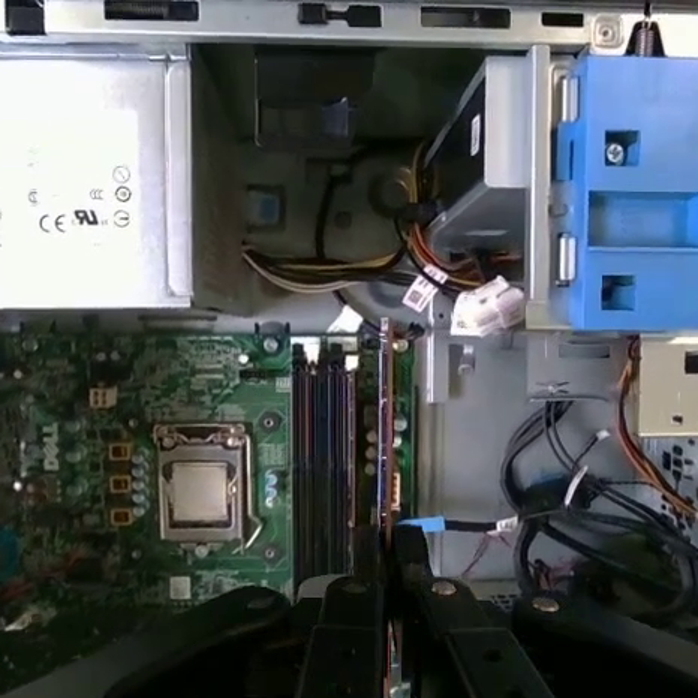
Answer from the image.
width of the processor socket? Use cm. Round it.
Best guess: 5 centimeters.

What distance separates the bright blue plastic bracket at (632, 161) from the camera? Use cm. Round it.
18 centimeters, roughly.

How far from the camera would you say the processor socket is? Use cm. Round it.
Somewhere near 33 centimeters.

